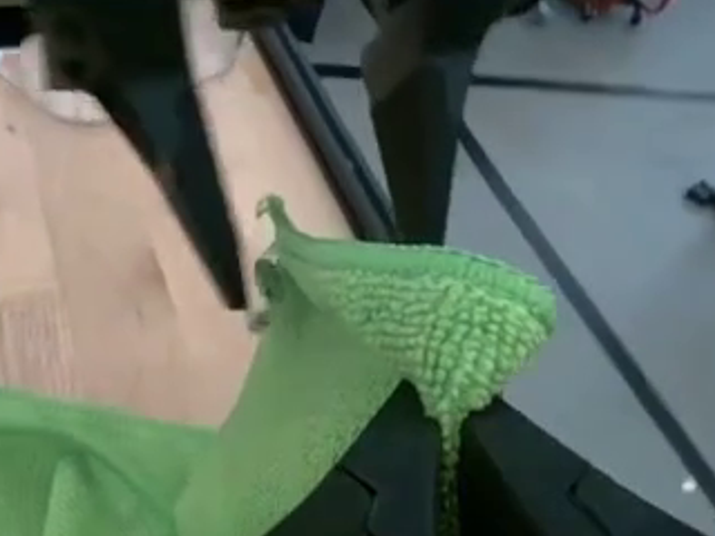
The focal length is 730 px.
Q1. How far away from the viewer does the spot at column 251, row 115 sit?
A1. 0.46m

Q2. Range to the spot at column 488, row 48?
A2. 2.57m

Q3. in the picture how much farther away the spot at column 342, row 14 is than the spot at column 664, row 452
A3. 0.90m

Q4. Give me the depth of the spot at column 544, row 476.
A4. 0.07m

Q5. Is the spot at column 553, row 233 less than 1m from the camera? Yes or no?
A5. No

